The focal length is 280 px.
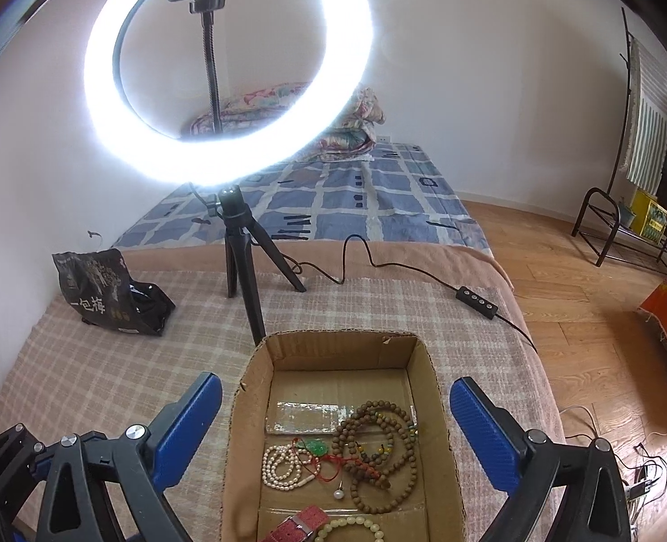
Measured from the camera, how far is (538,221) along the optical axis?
138.7 centimetres

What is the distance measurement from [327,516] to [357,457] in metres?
0.071

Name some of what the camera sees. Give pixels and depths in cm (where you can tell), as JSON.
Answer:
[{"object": "brown wooden bead necklace", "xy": [376, 454]}, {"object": "black snack bag", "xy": [107, 292], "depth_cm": 31.4}, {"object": "white pearl string", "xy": [282, 470]}, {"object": "shallow cardboard box", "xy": [251, 414], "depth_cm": 22.7}, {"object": "red watch strap", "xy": [289, 537]}, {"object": "black tripod", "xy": [242, 261], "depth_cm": 29.8}]

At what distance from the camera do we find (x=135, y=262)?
0.507 m

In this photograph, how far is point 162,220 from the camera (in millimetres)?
708

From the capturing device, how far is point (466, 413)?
8.4 cm

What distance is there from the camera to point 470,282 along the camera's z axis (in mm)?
429

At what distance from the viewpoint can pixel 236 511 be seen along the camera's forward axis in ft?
0.478

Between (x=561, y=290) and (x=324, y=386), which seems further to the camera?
(x=561, y=290)

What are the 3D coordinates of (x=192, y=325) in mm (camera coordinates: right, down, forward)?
(-208, 77, 365)

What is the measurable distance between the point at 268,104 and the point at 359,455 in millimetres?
1050

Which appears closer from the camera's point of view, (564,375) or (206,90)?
(564,375)

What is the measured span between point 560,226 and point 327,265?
1.795 meters

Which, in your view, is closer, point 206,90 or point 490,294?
point 490,294

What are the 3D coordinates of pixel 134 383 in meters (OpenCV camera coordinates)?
(-0.272, 0.147, 0.280)

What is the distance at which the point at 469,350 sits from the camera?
1.041ft

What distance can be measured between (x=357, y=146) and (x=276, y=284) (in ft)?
2.502

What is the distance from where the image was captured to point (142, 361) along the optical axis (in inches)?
12.22
